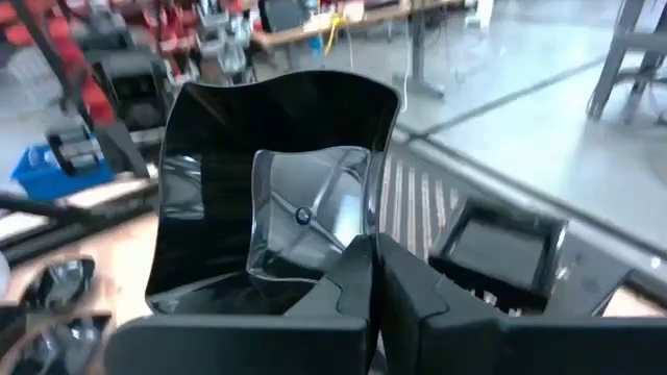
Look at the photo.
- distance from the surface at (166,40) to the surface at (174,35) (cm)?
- About 5.1 centimetres
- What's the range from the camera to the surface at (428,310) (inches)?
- About 2.4 inches
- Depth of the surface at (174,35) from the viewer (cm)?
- About 184.7 centimetres
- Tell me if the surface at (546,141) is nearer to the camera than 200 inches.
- Yes
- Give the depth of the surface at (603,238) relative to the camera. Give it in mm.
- About 1446 millimetres
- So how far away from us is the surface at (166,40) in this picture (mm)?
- About 1843 millimetres
